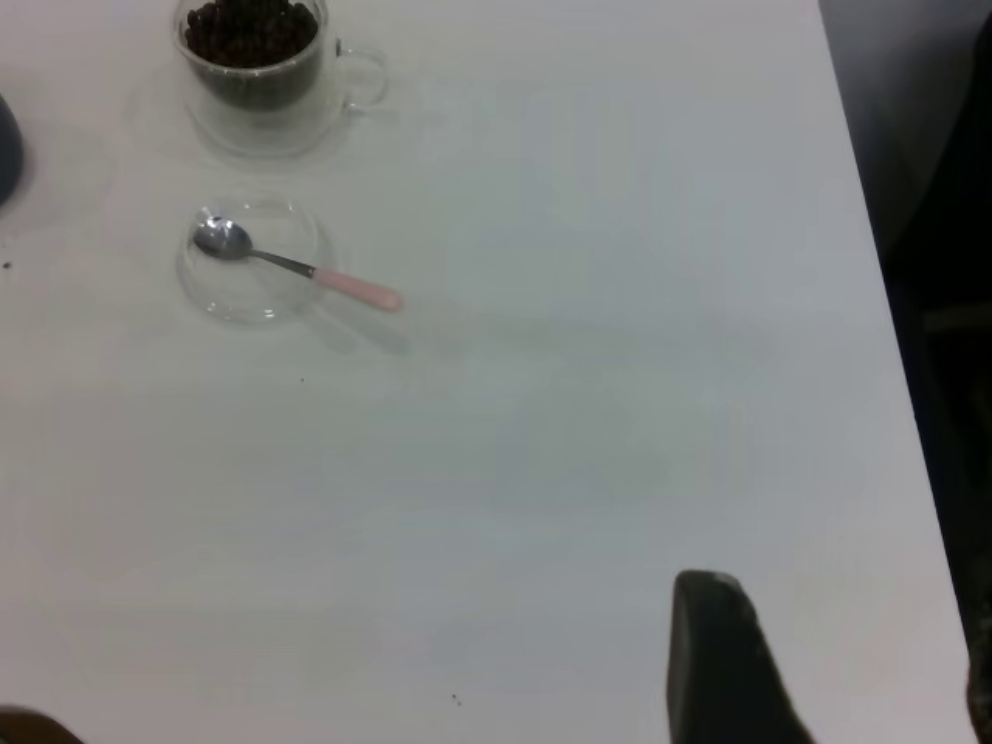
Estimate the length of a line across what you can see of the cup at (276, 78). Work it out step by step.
Real size: about 12.7 cm
Edge pixels: (183, 78), (386, 78)
Apparent size = 386 - 183 = 203 px
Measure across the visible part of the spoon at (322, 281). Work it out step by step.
Real size: about 12.5 cm
Edge pixels: (197, 228), (390, 311)
Apparent size = sqrt((390 - 197)^2 + (311 - 228)^2) = 210 px
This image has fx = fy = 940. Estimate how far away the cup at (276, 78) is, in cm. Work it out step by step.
Distance = focal length * real size / apparent size = 940 * 12.7 / 203 = 58.8 cm
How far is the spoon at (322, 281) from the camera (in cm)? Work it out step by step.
Distance = focal length * real size / apparent size = 940 * 12.5 / 210 = 56.0 cm
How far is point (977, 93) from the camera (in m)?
0.793
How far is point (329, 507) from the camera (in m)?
0.482
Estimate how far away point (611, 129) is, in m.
0.615
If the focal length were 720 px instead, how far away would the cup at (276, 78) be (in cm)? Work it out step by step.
Distance = focal length * real size / apparent size = 720 * 12.7 / 203 = 45.0 cm
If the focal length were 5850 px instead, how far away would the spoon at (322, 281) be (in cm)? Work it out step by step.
Distance = focal length * real size / apparent size = 5850 * 12.5 / 210 = 348.2 cm
